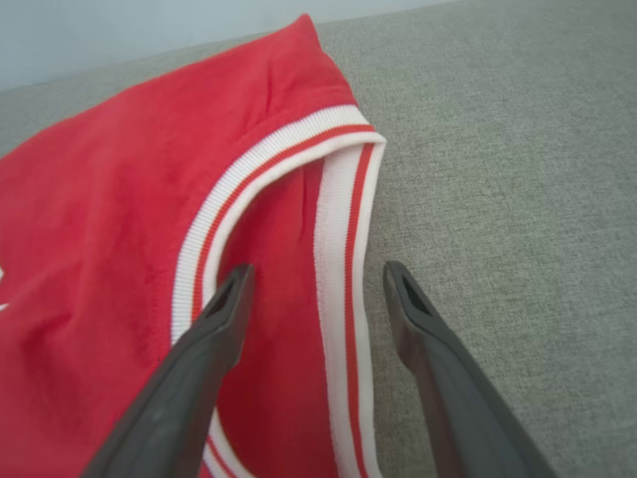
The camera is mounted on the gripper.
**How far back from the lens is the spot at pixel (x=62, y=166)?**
12.3 cm

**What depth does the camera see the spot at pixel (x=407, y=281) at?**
9.2 cm

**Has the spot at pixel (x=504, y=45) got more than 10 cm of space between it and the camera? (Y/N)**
Y

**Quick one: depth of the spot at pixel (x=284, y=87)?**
11.8 cm

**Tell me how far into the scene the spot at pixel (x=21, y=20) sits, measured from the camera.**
33.9 cm

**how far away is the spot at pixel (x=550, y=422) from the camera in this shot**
9.4 cm

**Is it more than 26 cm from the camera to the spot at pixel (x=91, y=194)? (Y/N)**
N

